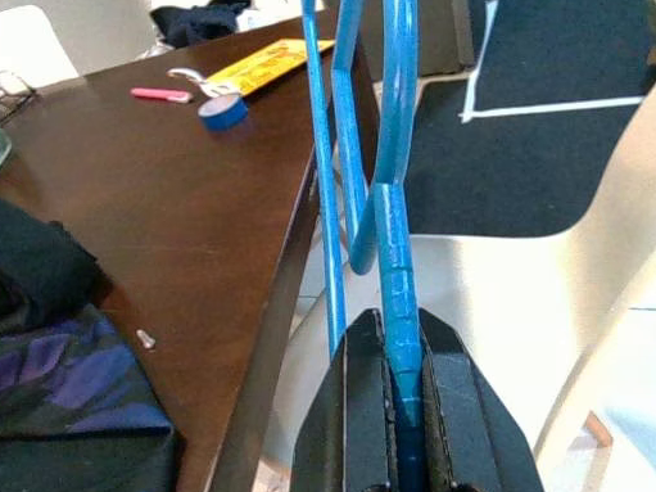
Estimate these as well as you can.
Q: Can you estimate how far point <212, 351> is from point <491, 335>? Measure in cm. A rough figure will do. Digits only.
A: 42
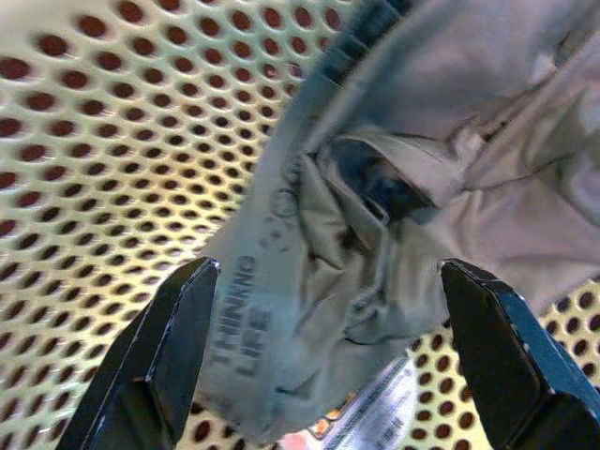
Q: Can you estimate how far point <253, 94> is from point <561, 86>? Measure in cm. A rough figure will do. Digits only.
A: 14
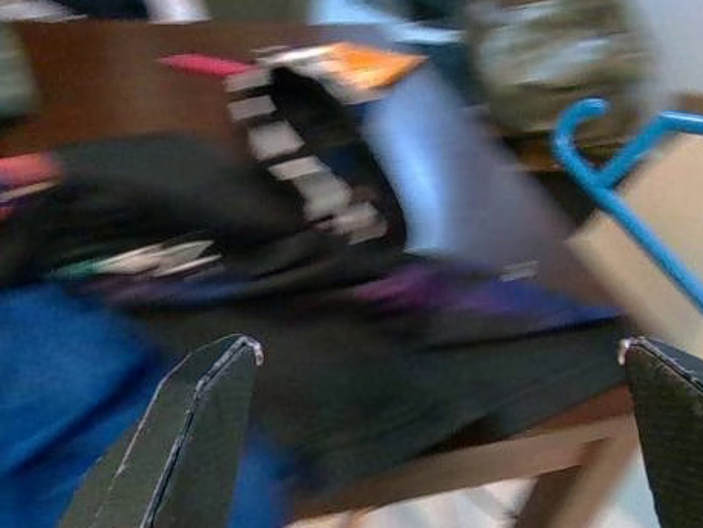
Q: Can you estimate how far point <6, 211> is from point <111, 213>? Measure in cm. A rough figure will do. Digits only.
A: 5
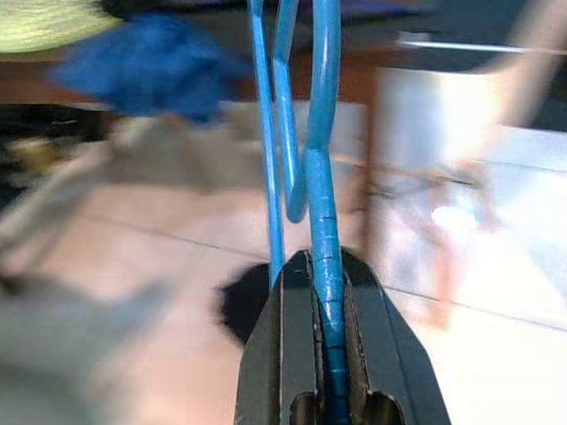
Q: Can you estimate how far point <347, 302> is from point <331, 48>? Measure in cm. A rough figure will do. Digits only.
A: 5
